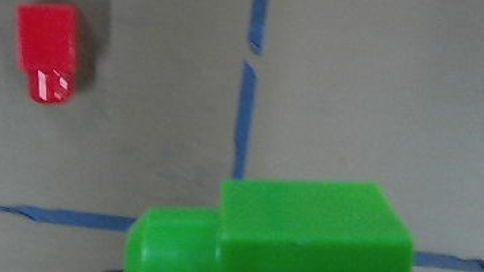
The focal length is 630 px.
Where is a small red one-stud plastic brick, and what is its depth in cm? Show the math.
Pixel: (46, 26)
Endpoints: (47, 4), (47, 104)
Apparent size = 104 - 4 = 100 px
Physical size: about 5.8 cm
Depth = focal length * physical size / apparent size = 630 * 5.8 / 100 = 36.5 cm
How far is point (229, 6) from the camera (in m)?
0.393
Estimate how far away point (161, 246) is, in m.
0.128
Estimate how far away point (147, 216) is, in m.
0.137
